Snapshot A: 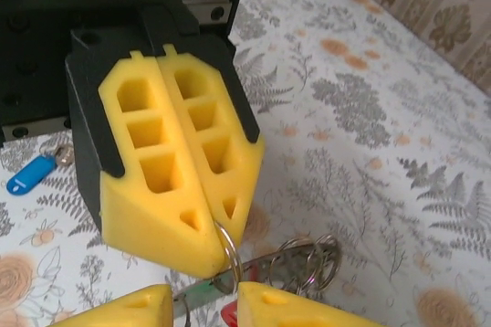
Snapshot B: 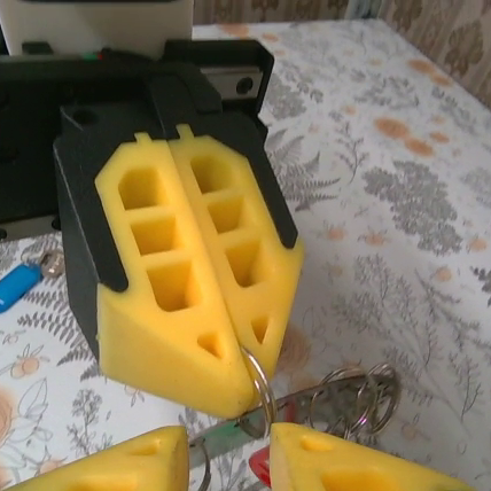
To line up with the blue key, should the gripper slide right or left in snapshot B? left
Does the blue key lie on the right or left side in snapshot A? left
